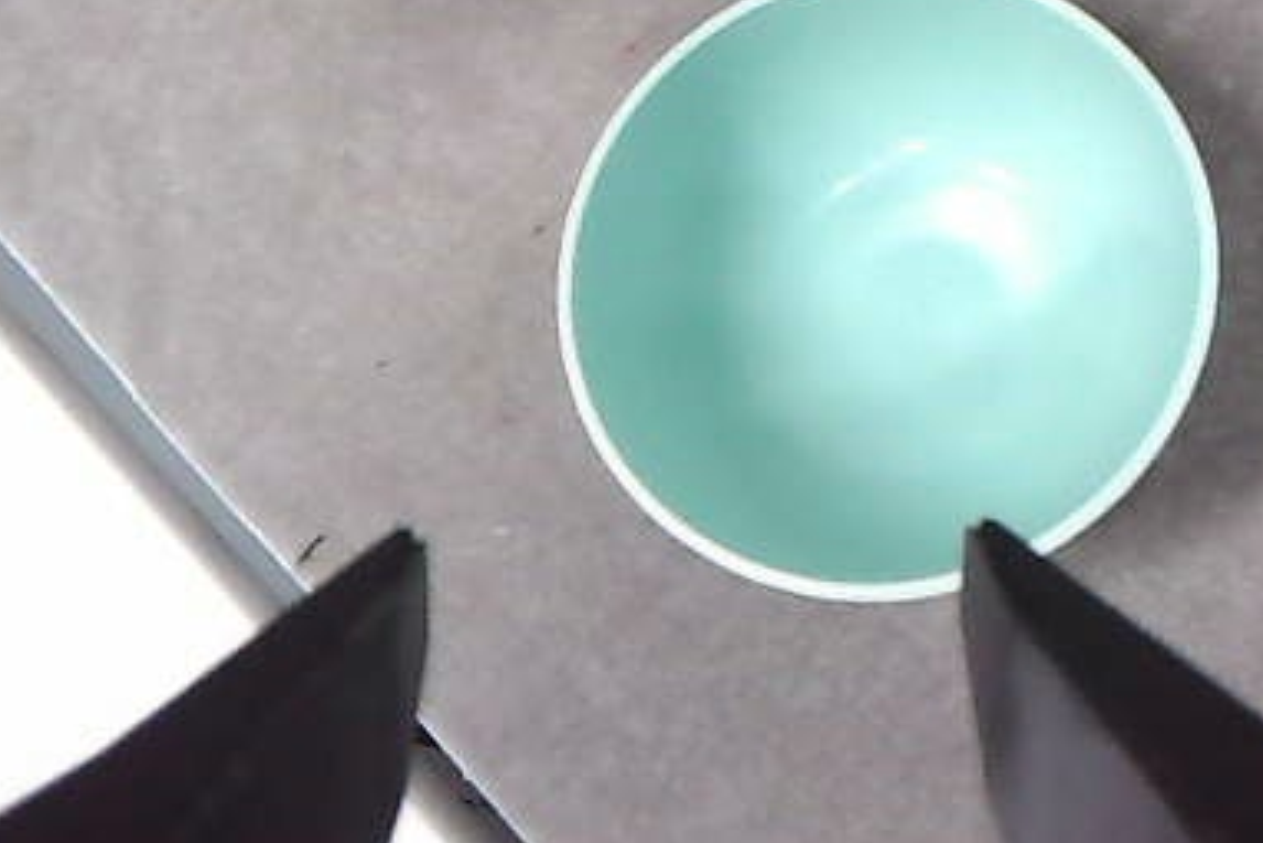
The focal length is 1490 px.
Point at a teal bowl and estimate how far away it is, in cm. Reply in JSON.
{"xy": [894, 252], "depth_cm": 32.5}
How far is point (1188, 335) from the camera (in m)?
0.269
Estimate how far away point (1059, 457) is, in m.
0.287
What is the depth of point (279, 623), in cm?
10.4
